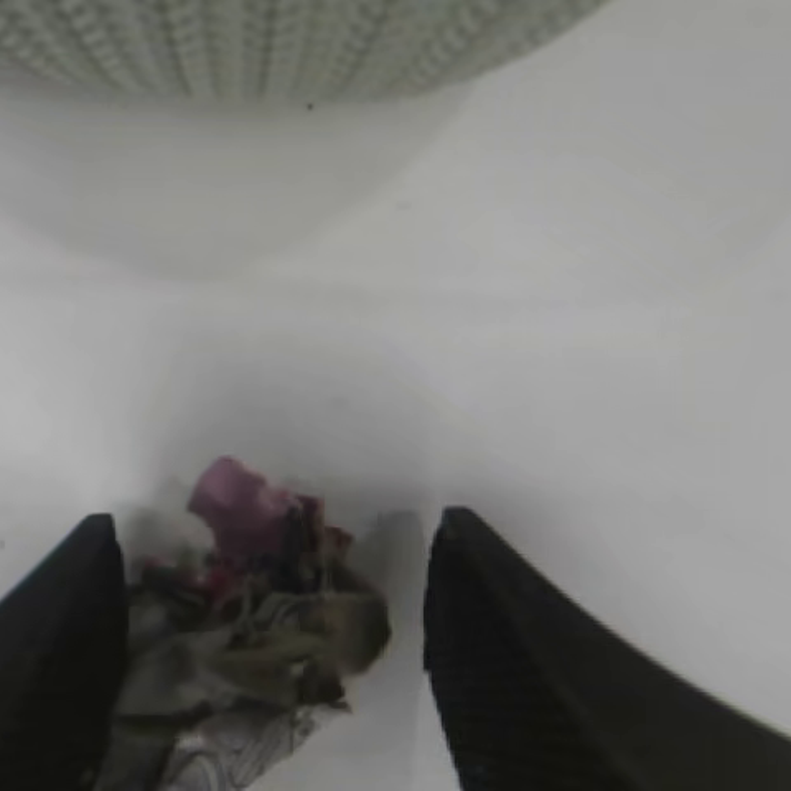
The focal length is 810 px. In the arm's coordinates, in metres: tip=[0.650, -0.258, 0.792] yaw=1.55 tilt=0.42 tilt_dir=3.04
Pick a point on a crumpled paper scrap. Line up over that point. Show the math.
Crumpled paper scrap: pixel (243, 635)
Spot straight below the gripper: (272, 532)
Gap right in the picture ≈ -0.005 m
Gap up in the picture ≈ -0.013 m
Picture right, in the arm's axes = (cos(yaw), sin(yaw)) = (cos(1.55), sin(1.55)) = (0.021, 1.000)
Picture up, in the arm's axes = (-sin(yaw), cos(yaw)) = (-1.000, 0.021)
Move = gap right × picture right + gap up × picture up = -0.005 × (0.021, 1.000) + (-0.013) × (-1.000, 0.021) = (0.013, -0.005) m
Goal = tip + move = (0.650, -0.258) + (0.013, -0.005) = (0.663, -0.263) m
Length of the move = √(0.013² + (-0.005)²) = 0.014 m
Lined up to begin with (within 0.02 m)? 0.014 < 0.02, so yes
